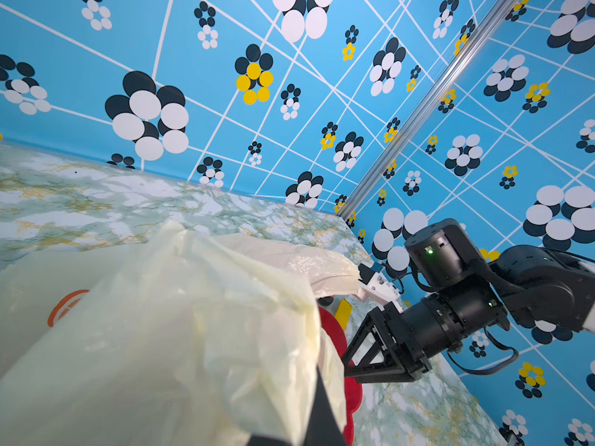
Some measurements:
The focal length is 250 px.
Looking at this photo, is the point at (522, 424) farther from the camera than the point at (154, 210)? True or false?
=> true
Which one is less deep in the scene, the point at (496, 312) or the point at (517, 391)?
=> Of the point at (496, 312) and the point at (517, 391), the shallower in depth is the point at (496, 312).
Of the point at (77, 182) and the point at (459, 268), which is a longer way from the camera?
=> Of the pair the point at (77, 182) and the point at (459, 268), the one farther out is the point at (77, 182).
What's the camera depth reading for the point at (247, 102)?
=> From where the picture was taken, the point at (247, 102) is about 22.7 inches away.
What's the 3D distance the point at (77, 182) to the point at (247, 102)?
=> The distance of the point at (77, 182) from the point at (247, 102) is about 14.4 inches.
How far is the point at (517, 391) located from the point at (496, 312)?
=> A string stretched from the point at (517, 391) to the point at (496, 312) would measure 21.1 inches.
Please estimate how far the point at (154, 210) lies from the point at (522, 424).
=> The actual distance between the point at (154, 210) and the point at (522, 424) is close to 37.1 inches.
